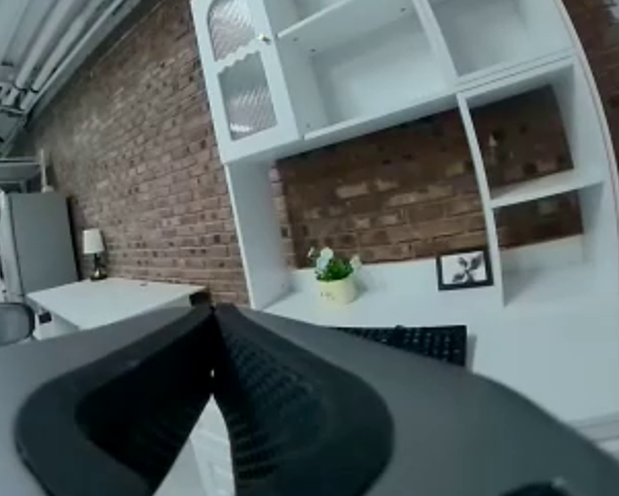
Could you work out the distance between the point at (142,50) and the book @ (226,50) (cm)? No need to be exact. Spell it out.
Can't see any book
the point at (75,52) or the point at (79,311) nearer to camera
The point at (79,311)
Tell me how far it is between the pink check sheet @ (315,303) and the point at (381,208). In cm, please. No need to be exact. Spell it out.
No pink check sheet in view
